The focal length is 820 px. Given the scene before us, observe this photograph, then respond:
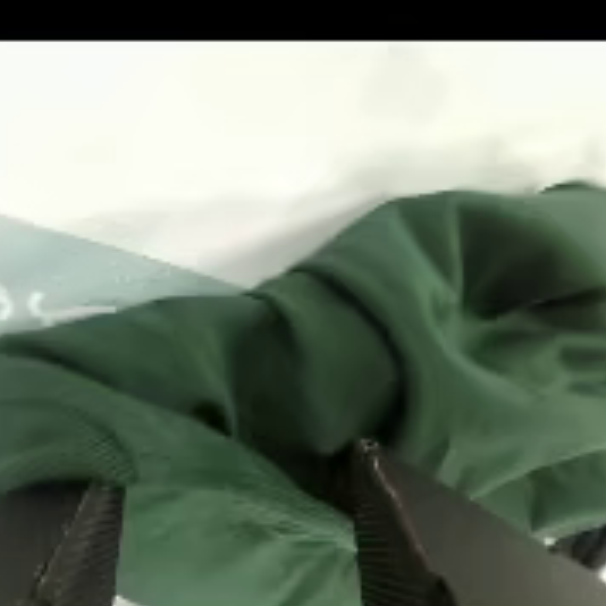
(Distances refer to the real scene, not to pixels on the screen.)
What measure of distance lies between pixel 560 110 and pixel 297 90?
0.143 m

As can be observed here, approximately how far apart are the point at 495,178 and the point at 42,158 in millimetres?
188

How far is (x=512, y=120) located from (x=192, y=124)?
0.143m

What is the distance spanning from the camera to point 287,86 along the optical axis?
7.79 inches

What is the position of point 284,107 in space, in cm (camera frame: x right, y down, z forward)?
(-0.5, -4.8, 20.1)

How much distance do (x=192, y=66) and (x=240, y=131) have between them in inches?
0.95

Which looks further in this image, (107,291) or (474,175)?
(474,175)

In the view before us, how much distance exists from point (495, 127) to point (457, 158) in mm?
19

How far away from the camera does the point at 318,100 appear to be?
0.684 ft

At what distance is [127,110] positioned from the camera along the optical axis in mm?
168

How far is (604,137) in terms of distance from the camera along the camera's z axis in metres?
0.351

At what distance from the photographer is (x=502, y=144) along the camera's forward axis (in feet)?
0.953

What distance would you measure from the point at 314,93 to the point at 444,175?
3.21 inches

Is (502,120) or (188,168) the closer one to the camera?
(188,168)

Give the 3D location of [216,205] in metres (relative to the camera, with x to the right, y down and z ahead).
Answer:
(-0.022, -0.024, 0.203)

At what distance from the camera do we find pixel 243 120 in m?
0.194

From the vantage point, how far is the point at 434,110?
248mm

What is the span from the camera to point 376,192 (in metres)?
0.251

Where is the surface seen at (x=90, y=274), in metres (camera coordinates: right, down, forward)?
(-0.049, -0.007, 0.185)

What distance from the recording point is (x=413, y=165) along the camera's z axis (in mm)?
258

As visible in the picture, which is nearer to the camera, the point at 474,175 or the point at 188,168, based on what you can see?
the point at 188,168
